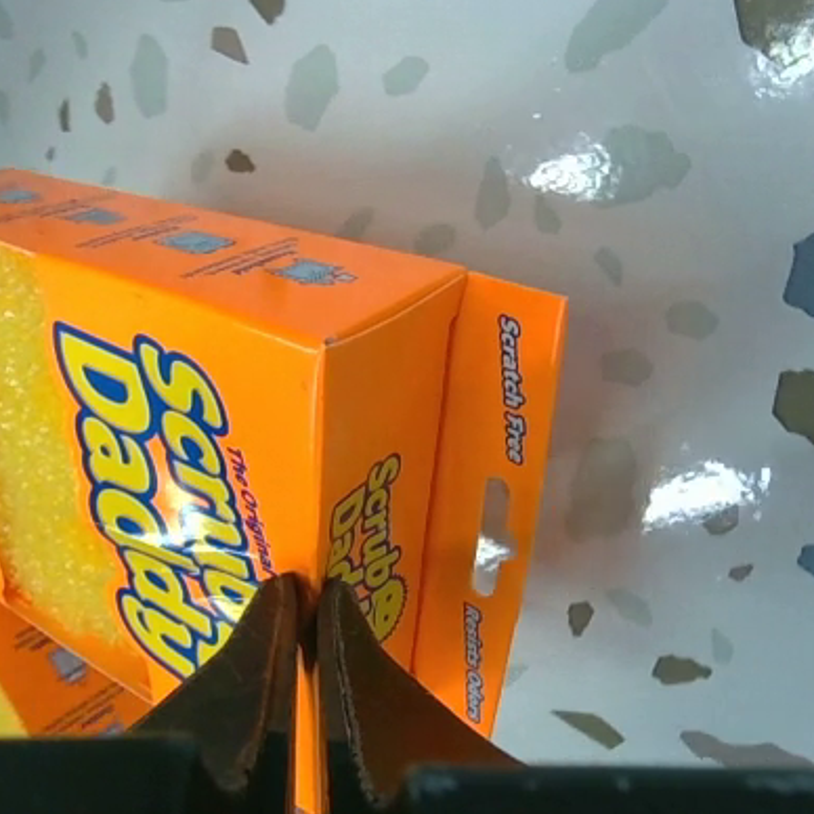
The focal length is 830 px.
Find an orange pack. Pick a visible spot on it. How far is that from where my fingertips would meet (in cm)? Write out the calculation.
Where the fingertips would meet: at (309, 601), depth ≈ 14.9 cm
Orange pack: at (227, 378), depth ≈ 13.0 cm
Ahead = object depth - fingertip depth = 13.0 - 14.9 = -1.9 cm
Right of the fingertips ≈ -1.3 cm
Down from the fingertips ≈ -3.7 cm
Straight-line distance = √(ahead² + right² + down²) = √((-1.9)² + (-1.3)² + (-3.7)²) = 4.4 cm
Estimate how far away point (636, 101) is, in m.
0.155
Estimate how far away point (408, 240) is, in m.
0.196
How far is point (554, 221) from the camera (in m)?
0.172
